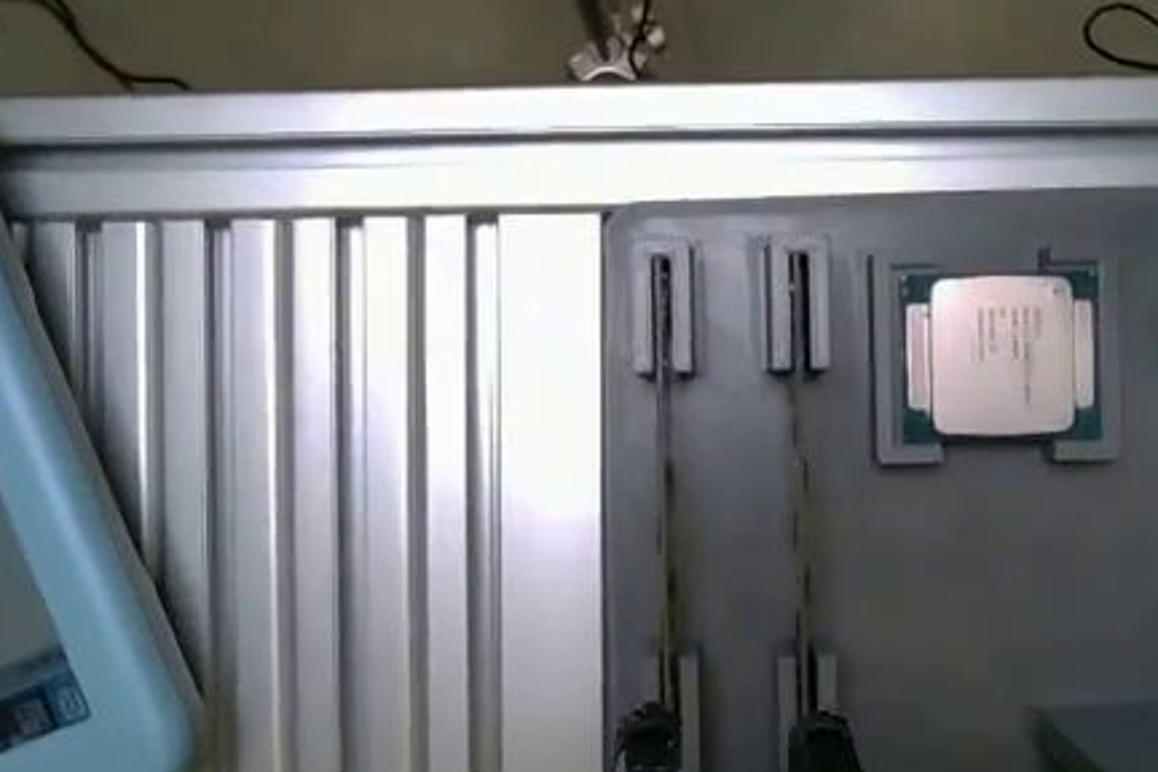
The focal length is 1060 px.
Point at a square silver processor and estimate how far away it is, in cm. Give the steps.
Position in the image: (1001, 344)
Endpoints: (910, 356), (1095, 356)
Size in pixels = 1095 − 910 = 185 px
Physical size ≈ 4.8 cm
Distance = focal length × physical size ÷ size in pixels = 1060 × 4.8 ÷ 185 = 27.5 cm
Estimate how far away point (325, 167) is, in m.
0.31
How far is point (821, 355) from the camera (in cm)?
26.9
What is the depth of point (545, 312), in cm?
30.4
